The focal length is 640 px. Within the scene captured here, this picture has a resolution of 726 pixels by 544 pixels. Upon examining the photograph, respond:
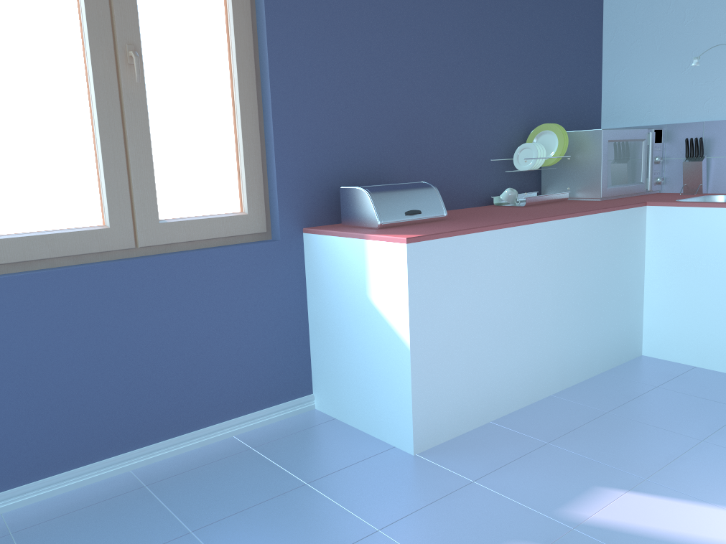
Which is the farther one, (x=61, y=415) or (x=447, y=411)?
(x=447, y=411)

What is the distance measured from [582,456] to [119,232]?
1708 mm

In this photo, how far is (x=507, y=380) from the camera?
246 cm

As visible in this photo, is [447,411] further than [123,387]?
Yes

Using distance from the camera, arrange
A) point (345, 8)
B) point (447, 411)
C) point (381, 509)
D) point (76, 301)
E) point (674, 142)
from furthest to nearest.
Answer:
point (674, 142), point (345, 8), point (447, 411), point (76, 301), point (381, 509)

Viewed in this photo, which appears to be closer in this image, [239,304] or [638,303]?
[239,304]

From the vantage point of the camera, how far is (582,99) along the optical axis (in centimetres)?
361

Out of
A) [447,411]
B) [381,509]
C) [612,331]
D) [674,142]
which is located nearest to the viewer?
[381,509]

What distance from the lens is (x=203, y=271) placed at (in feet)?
7.44

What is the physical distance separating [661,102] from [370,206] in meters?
2.06

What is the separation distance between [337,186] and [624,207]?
131 centimetres

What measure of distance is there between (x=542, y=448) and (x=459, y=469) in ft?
1.08

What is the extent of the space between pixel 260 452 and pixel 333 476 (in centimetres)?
34

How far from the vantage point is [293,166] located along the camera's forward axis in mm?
2454

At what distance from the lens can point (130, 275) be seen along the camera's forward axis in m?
2.10

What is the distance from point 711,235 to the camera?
279 cm

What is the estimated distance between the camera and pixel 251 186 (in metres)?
2.40

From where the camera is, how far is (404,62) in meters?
2.75

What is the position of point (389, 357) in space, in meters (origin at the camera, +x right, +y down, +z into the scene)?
(0.09, 0.29, 2.21)

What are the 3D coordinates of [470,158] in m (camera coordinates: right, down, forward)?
(0.52, -0.55, 3.08)

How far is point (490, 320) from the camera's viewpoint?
236 cm

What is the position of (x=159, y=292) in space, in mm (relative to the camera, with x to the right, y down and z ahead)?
(-696, 70, 2171)

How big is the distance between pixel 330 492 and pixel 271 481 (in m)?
0.22
